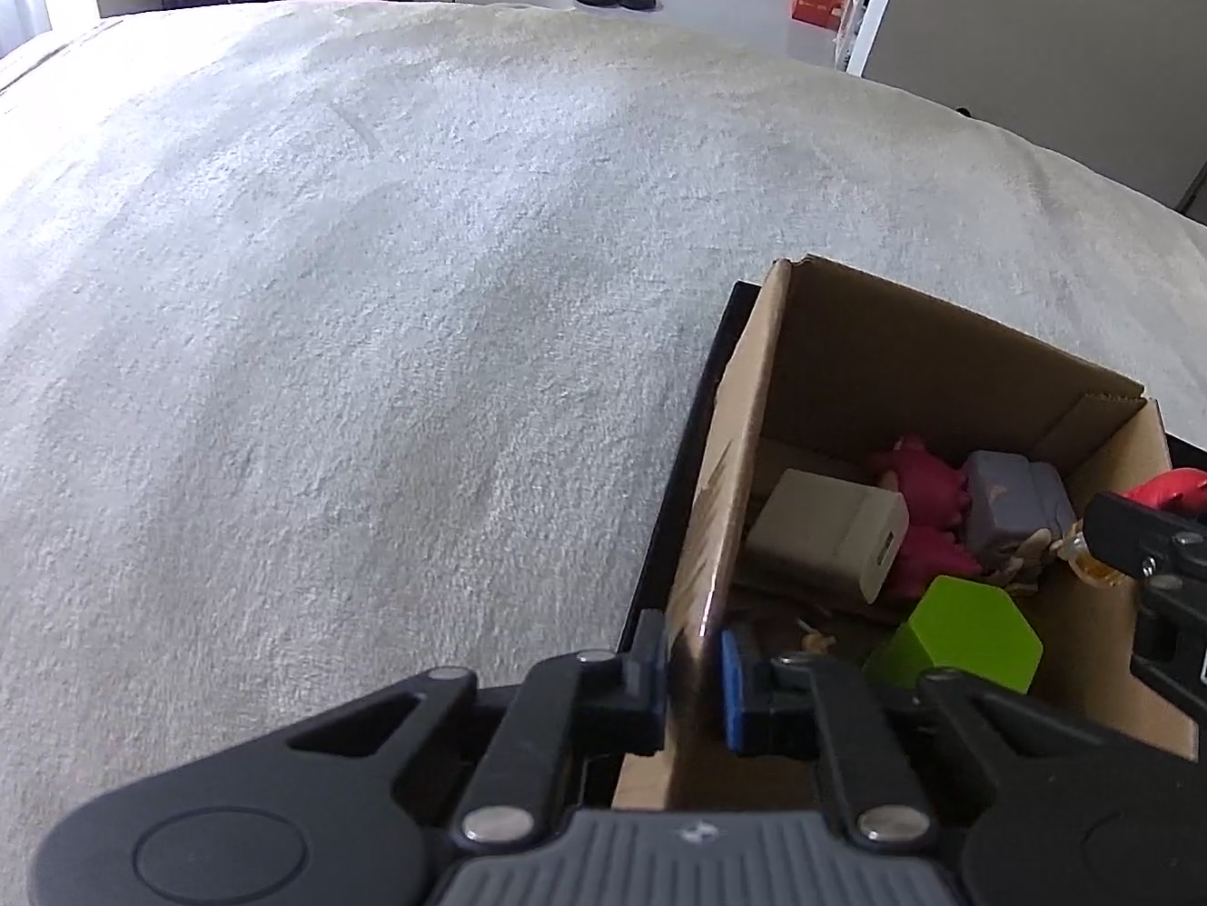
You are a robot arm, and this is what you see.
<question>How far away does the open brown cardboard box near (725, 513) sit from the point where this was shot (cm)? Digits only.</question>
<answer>15.2</answer>
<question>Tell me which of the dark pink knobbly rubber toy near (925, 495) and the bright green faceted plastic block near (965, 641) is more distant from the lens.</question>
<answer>dark pink knobbly rubber toy</answer>
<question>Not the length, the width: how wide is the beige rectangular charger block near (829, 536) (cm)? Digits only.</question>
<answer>4.7</answer>
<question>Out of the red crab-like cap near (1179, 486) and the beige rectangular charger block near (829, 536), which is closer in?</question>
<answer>red crab-like cap</answer>
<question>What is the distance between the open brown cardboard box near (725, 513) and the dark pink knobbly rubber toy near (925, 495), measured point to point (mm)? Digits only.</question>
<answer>108</answer>
